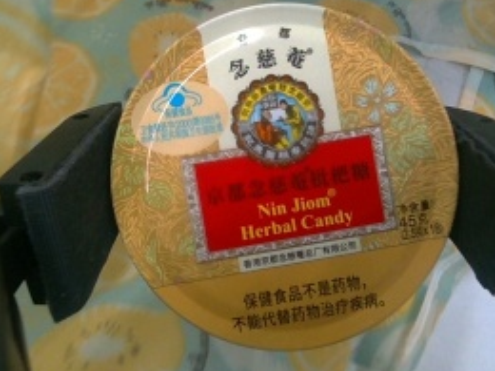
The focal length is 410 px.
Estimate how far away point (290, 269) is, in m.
0.078
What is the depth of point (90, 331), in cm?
16.1
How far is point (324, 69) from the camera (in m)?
0.078
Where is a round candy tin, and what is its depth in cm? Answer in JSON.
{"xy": [284, 155], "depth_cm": 7.8}
